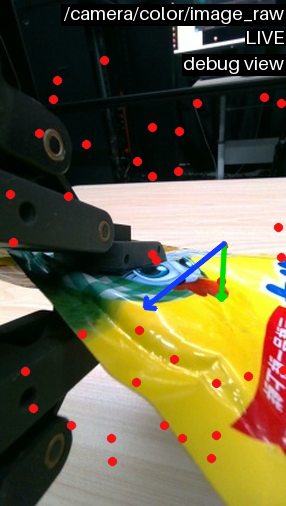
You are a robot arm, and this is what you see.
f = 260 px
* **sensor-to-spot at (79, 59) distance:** 135 cm
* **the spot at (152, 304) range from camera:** 7 cm
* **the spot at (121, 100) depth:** 106 cm
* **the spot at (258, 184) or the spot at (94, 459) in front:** the spot at (94, 459)
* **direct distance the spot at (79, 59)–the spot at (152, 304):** 168 cm
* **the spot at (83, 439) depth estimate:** 19 cm
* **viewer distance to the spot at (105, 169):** 168 cm
